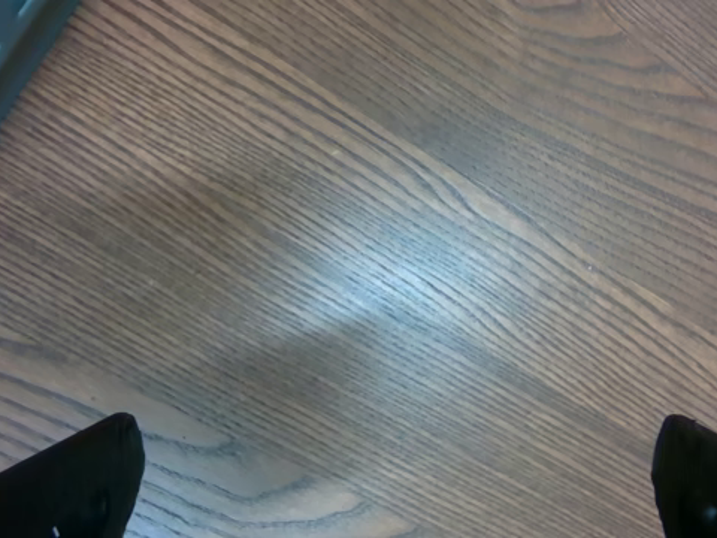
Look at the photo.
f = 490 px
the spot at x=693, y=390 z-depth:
10 in
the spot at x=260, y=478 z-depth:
9 in
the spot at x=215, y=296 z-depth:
9 in
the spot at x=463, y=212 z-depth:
9 in
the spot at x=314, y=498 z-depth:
9 in
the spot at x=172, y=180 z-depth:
9 in
